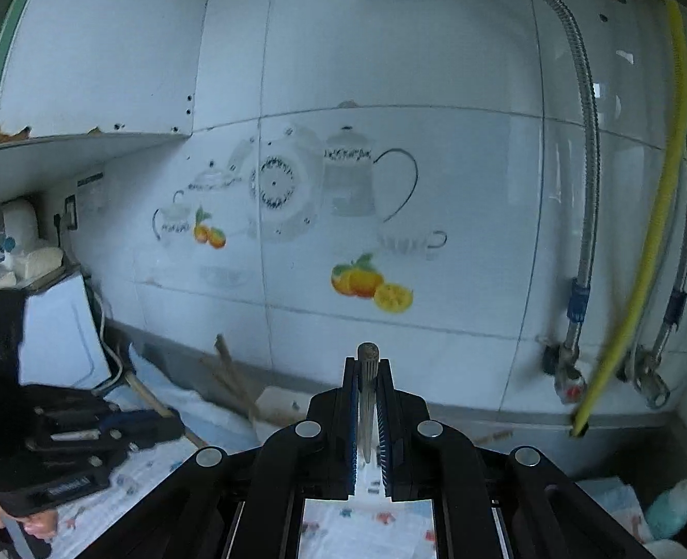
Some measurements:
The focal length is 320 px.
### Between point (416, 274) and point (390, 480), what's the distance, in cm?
29.4 centimetres

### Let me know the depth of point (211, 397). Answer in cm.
50.3 centimetres

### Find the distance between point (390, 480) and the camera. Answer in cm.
6.5 centimetres

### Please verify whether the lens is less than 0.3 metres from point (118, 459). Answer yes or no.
yes

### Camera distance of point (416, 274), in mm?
345 millimetres

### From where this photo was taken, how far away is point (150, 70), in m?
0.287 metres

